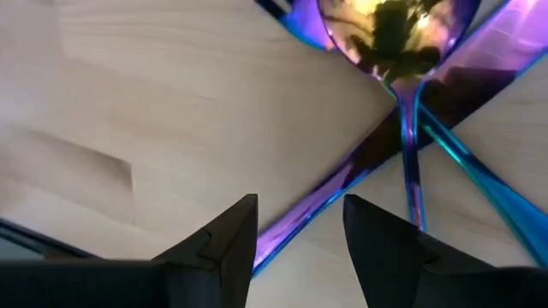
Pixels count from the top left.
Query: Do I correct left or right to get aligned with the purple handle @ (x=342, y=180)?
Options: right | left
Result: right
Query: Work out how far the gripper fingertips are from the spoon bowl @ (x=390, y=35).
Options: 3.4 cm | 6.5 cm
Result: 6.5 cm
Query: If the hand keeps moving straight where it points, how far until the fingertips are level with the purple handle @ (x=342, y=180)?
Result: 0.8 cm
